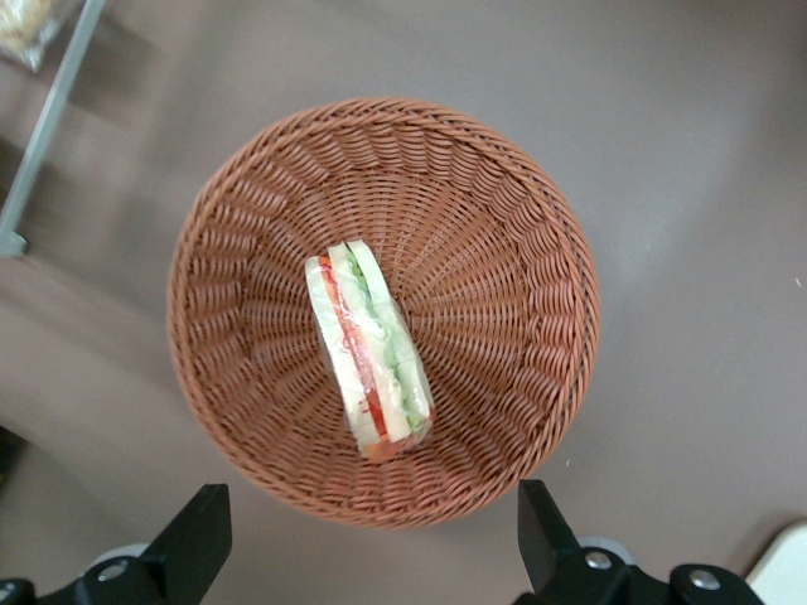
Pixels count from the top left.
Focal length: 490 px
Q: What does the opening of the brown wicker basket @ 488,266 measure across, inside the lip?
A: 27.4 cm
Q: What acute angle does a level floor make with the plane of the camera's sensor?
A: 7 degrees
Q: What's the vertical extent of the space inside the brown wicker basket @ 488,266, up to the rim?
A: 4.4 cm
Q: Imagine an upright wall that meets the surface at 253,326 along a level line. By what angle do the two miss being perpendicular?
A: 8 degrees
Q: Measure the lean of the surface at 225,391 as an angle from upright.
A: 27 degrees
